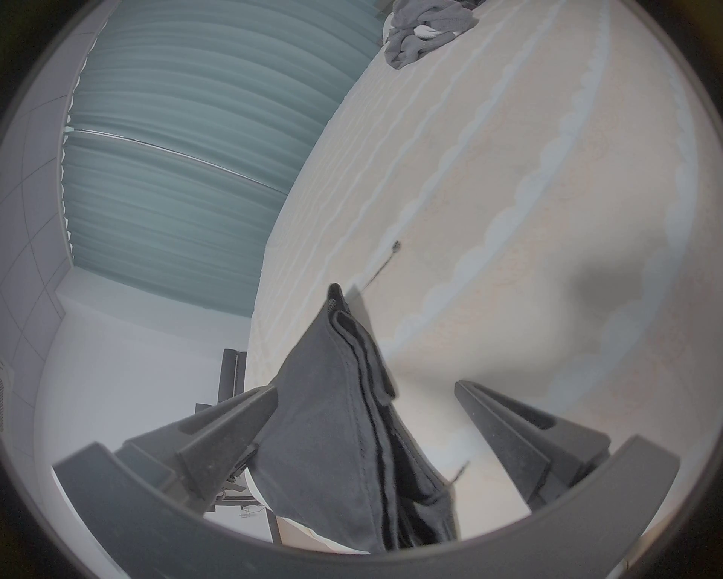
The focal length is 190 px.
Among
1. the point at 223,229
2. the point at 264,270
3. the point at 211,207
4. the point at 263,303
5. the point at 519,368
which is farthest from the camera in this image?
the point at 223,229

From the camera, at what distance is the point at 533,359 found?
0.212 feet

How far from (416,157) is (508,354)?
182 mm

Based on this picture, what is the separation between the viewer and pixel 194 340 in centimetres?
165.3

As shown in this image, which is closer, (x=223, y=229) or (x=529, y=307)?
(x=529, y=307)

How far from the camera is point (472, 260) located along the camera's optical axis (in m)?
0.101

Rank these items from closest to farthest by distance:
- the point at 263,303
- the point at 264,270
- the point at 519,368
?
the point at 519,368 → the point at 263,303 → the point at 264,270

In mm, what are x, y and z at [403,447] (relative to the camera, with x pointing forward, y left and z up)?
(94, -25, -91)

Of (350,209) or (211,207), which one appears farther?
(211,207)

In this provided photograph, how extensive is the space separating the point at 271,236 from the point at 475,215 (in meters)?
1.235

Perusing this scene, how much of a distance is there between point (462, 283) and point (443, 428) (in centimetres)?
8.0

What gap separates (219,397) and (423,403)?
87.20 inches

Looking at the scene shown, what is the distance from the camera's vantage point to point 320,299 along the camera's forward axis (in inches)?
9.77

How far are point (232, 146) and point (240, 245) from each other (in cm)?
84.6

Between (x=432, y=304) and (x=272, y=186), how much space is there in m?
1.626

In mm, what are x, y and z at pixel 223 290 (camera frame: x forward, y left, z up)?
(1866, 1494, -2)

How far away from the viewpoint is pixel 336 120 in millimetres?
652

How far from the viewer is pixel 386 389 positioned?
123 mm

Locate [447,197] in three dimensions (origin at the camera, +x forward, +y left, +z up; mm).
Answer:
(124, -61, 66)

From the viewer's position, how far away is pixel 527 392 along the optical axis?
62mm

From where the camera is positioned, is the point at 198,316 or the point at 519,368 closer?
the point at 519,368

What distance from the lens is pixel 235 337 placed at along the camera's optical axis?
1.993 metres

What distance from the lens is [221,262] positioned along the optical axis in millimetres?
1638
